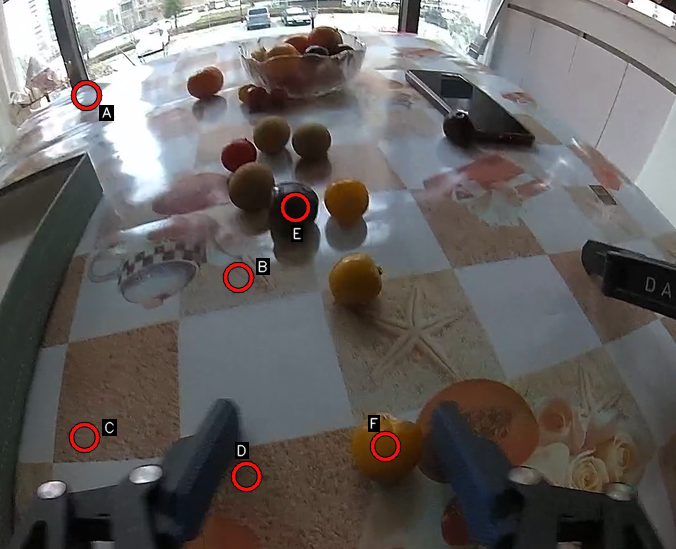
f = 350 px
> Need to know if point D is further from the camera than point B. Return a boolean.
False
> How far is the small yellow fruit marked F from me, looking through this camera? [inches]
4 inches
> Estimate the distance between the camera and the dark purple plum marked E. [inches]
7 inches
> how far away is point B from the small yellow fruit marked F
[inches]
4 inches
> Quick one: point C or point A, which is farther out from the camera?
Point A
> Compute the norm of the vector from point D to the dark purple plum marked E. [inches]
5 inches
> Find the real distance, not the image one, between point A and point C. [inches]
22 inches
